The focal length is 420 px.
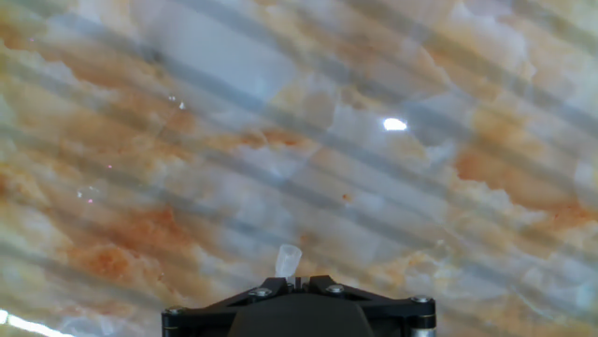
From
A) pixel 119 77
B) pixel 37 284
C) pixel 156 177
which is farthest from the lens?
pixel 37 284

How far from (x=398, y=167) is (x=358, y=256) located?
7.1cm

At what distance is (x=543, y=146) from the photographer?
0.279 m

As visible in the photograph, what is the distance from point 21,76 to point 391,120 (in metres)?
0.226

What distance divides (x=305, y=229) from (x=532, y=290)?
0.177m

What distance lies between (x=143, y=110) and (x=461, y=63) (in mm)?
197

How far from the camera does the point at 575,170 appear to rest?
0.935 ft

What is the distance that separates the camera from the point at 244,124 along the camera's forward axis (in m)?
0.266

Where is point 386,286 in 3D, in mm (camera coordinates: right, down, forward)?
(61, 82, 309)

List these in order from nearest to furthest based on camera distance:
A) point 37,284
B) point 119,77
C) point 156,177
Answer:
1. point 119,77
2. point 156,177
3. point 37,284

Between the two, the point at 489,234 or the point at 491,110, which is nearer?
the point at 491,110

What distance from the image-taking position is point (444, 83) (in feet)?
0.862

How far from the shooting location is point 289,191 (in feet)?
0.925

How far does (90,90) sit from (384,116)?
0.181 m

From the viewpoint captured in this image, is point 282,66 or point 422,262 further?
point 422,262

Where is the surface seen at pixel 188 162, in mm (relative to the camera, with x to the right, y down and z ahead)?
(-74, -8, 273)

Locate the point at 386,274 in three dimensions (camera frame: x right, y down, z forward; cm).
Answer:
(6.1, 7.2, 30.6)

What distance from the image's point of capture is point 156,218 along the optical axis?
28.4 centimetres

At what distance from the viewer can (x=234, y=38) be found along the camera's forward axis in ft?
0.819

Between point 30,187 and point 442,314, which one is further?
point 442,314

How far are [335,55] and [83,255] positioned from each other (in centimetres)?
21.6

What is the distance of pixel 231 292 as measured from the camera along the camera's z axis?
30.6cm

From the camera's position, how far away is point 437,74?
261mm
